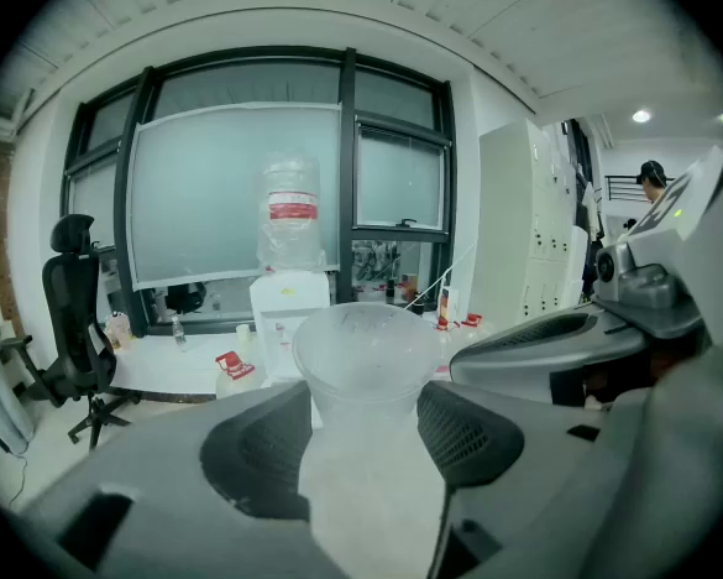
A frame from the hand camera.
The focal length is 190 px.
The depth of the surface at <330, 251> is 1.30 metres.
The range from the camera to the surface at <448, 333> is 1.15 metres.
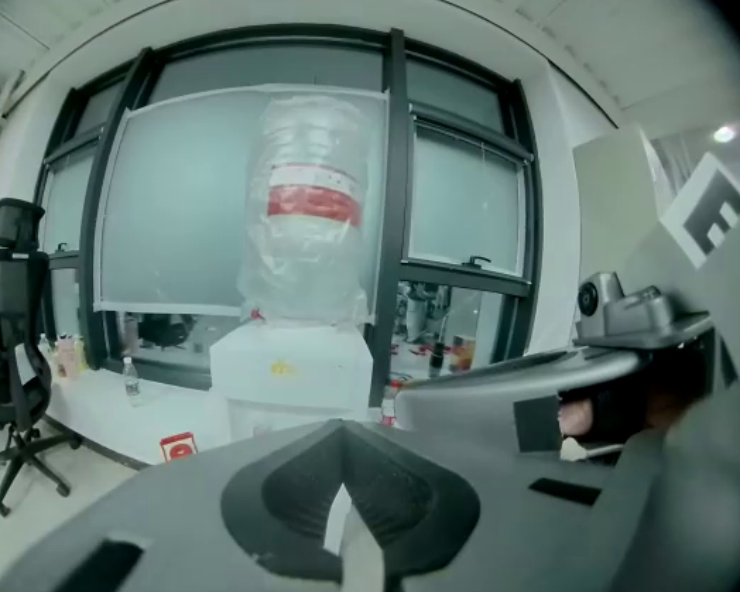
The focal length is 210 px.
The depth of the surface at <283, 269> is 0.35 metres.
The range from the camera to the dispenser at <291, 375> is 0.33 metres.
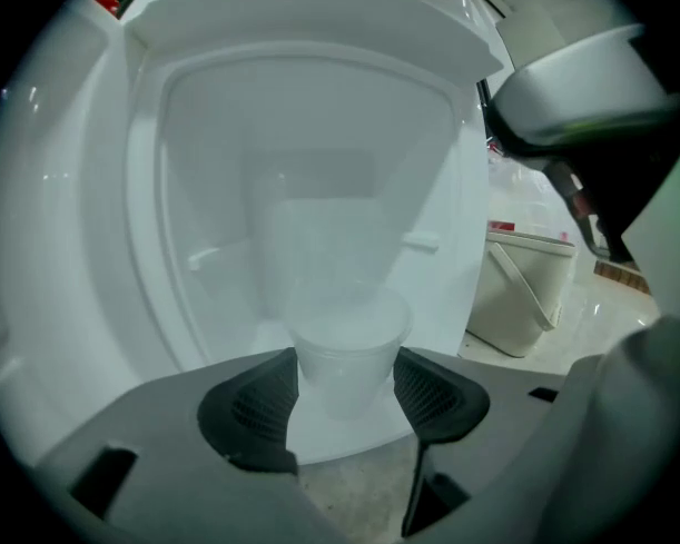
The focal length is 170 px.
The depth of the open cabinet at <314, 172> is 0.23 metres.
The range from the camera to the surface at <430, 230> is 0.16 metres.
